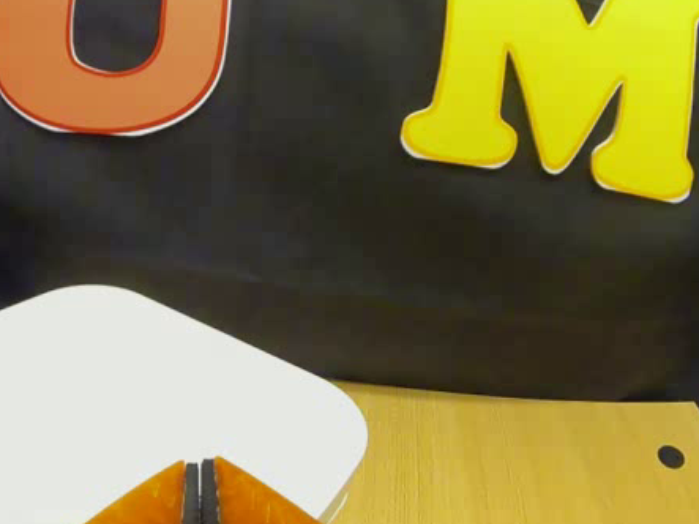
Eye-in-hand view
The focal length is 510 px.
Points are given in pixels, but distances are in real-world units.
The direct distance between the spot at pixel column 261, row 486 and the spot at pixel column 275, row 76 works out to 391 mm.
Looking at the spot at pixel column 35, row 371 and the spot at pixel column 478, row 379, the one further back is the spot at pixel column 478, row 379.
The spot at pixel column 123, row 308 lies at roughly 251 mm from the camera.
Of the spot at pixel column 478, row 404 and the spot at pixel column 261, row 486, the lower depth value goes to the spot at pixel column 261, row 486.
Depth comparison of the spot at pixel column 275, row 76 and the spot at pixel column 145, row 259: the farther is the spot at pixel column 145, row 259.
